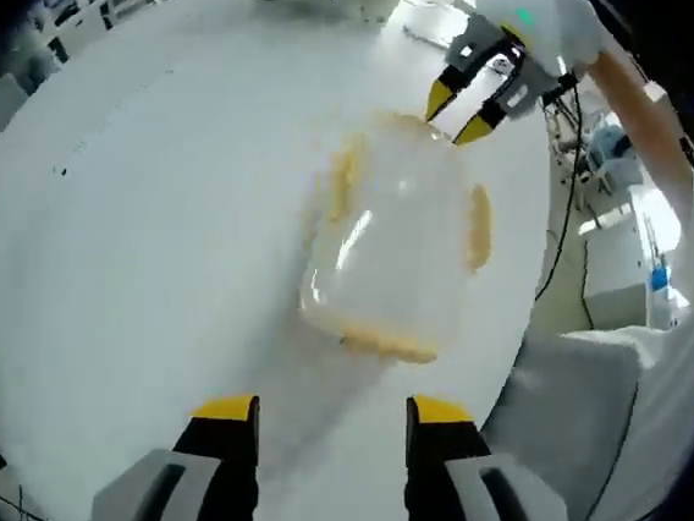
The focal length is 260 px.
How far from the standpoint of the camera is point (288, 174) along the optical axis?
22.4 cm

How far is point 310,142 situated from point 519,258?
29.0 cm

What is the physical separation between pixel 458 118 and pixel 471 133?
0.17 meters

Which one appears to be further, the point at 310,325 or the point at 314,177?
the point at 314,177

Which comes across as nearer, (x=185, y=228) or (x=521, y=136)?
(x=185, y=228)

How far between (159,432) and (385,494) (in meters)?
0.21

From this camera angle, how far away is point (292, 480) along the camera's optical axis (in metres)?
0.16

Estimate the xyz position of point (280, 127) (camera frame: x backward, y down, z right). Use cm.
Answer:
(-23.6, -13.8, -6.7)

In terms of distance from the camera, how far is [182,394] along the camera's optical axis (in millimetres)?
152

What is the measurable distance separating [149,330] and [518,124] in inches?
26.29

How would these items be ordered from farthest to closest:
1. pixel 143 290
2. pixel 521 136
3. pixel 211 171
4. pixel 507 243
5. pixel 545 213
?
1. pixel 521 136
2. pixel 545 213
3. pixel 507 243
4. pixel 211 171
5. pixel 143 290

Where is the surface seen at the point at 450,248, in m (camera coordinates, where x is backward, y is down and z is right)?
(-0.253, -0.013, 0.106)

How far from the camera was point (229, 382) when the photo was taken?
0.547 feet

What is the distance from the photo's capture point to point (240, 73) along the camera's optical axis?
0.25 m

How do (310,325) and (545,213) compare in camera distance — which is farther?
(545,213)

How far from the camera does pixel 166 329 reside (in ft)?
0.53

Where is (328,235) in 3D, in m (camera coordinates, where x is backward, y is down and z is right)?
(-0.219, -0.021, -0.016)

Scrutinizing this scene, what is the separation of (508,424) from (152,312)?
1.290ft

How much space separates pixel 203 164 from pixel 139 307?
140mm

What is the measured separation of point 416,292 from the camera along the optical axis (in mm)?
229

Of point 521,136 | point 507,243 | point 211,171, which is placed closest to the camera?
point 211,171

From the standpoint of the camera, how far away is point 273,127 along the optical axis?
0.23m

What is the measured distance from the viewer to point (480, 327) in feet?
0.80
